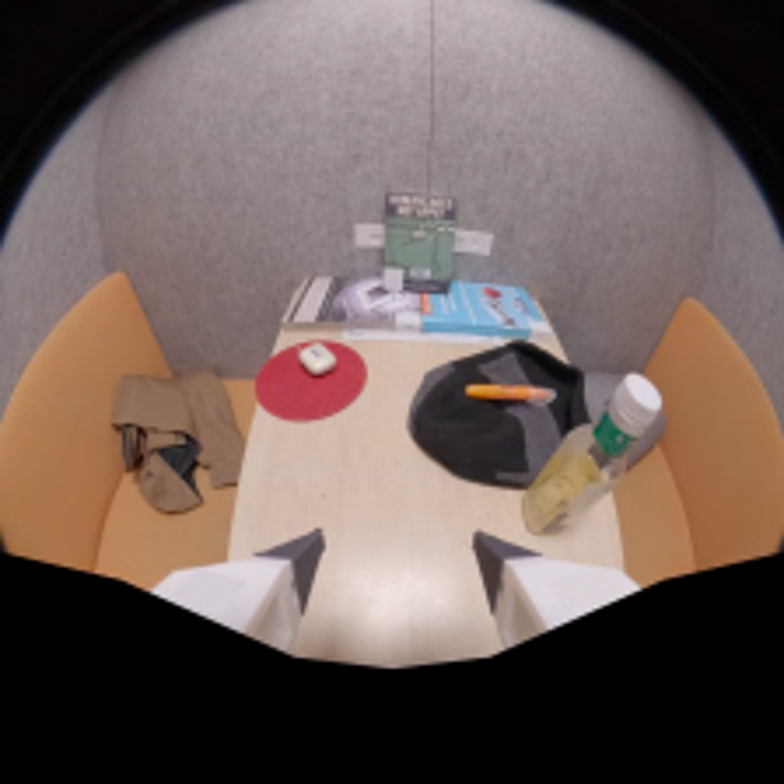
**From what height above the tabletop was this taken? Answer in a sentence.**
The camera is at 0.312 meters.

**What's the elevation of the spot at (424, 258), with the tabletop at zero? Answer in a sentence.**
Its height is 0.096 meters.

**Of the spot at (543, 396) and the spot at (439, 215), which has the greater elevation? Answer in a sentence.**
It's the spot at (439, 215).

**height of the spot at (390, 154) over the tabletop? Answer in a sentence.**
It's 0.311 meters up.

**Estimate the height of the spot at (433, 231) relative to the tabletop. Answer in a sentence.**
It's 0.152 meters up.

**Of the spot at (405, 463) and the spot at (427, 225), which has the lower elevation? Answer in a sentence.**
The spot at (405, 463) is lower.

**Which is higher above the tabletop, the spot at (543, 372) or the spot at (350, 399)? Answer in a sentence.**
The spot at (543, 372) is higher.

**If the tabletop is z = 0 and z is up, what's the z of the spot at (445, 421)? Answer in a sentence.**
It's 0.015 meters up.

